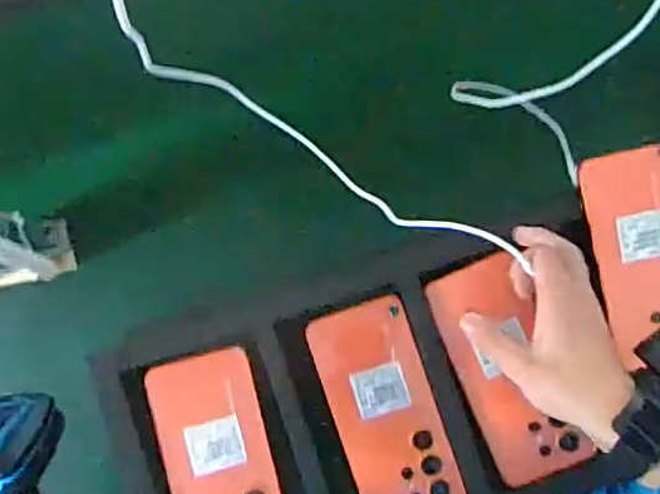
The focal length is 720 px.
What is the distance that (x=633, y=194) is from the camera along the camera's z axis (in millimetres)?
547

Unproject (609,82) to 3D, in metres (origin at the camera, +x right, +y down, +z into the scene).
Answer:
(0.367, -0.215, 0.918)

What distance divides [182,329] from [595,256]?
0.33m

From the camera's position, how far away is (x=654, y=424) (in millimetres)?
410

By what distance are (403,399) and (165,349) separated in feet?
0.61

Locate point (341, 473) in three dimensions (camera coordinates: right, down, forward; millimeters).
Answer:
(10, 174, 543)

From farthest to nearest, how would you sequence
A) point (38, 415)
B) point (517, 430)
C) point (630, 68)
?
point (630, 68) → point (38, 415) → point (517, 430)

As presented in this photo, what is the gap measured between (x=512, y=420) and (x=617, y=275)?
14.2cm

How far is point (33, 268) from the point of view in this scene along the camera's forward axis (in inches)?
31.06

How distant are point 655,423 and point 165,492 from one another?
352 millimetres

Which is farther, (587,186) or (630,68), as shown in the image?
(630,68)

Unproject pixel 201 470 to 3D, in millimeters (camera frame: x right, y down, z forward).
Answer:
(-95, 169, 543)

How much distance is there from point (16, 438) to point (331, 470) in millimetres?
252

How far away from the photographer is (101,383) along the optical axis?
54.2 centimetres

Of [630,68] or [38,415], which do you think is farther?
[630,68]

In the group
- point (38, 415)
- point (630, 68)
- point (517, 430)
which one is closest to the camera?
point (517, 430)

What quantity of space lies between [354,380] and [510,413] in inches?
4.86

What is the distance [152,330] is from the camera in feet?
1.87

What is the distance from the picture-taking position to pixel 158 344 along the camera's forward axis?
564 millimetres

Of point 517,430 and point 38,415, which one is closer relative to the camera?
point 517,430

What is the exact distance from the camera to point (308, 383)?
1.818 ft

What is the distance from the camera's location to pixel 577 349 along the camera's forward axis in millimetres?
440

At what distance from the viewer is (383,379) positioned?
1.816ft
